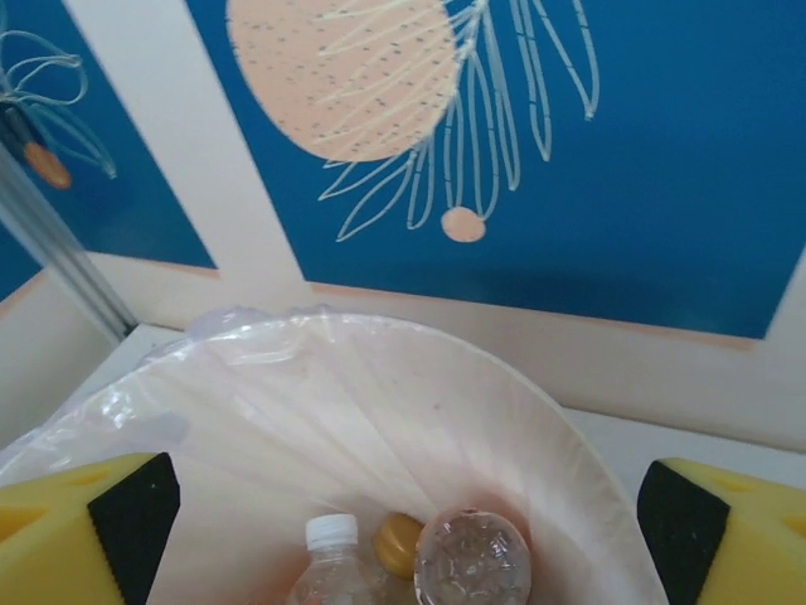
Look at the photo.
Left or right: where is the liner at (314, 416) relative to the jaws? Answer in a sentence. From the hand's current position, the liner at (314, 416) is to the left.
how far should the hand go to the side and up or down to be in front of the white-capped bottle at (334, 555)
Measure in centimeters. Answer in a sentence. Before approaching the white-capped bottle at (334, 555), the arm must first move 4.3 centimeters left and 19.8 centimeters down.
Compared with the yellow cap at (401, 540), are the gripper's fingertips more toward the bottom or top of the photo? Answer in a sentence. The gripper's fingertips are closer to the top edge than the yellow cap at (401, 540).
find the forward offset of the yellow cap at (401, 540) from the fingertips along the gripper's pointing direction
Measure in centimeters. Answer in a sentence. Depth-wise, along the approach, the yellow cap at (401, 540) lies in front of the fingers by 14.9 centimeters.
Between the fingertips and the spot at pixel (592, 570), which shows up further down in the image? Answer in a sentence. The spot at pixel (592, 570) is further down in the image.
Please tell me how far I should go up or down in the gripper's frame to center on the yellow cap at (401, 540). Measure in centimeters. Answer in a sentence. For the arm to point straight at the yellow cap at (401, 540), its up/down shift in the gripper's frame is 21.1 centimeters down.
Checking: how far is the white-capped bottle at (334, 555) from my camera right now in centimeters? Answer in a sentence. The distance between the lens and the white-capped bottle at (334, 555) is 29.8 centimeters.
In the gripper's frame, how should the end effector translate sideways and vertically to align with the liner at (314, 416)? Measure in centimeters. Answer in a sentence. The sideways and vertical offset from the gripper's axis to the liner at (314, 416) is 5.1 centimeters left and 11.0 centimeters down.
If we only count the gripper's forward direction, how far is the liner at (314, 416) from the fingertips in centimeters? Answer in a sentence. Ignoring sideways offset, the liner at (314, 416) is ahead of the fingertips along the approach axis by 15.1 centimeters.
